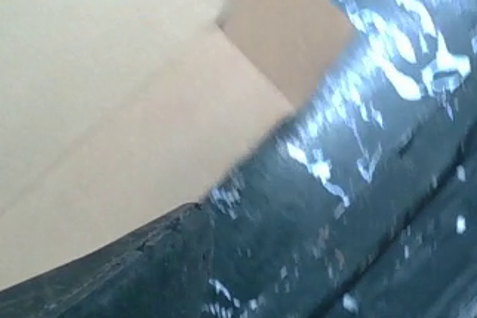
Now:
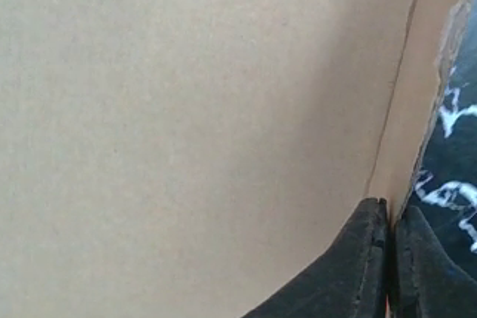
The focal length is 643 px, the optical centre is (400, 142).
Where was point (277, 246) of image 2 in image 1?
[267, 33]
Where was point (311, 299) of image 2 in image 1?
on the gripper
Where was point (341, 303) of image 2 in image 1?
on the gripper
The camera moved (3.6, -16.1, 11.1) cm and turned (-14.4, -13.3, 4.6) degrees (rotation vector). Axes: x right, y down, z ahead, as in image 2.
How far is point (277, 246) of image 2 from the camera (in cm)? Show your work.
In image 1: (267, 33)
Lens distortion: small
Without the rotation = (267, 33) rotated by (14.4, 13.3, -4.6) degrees = (399, -134)
Shift in y = -134 − 246 = -380 px
Pixels from centre = -134 − 142 = -276 px
Depth = (focal length × move down − pixels from centre × move ahead) ÷ shift = (643 × (-16.1) − (-276) × 11.1) ÷ (-380) = (-10352.3 − (-3063.6)) ÷ (-380) = -7288.7 ÷ (-380) = 19.2 cm
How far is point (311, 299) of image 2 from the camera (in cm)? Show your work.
In image 1: it moves with the camera, so can't triangulate
Depth by eye ≈ 8.8 cm
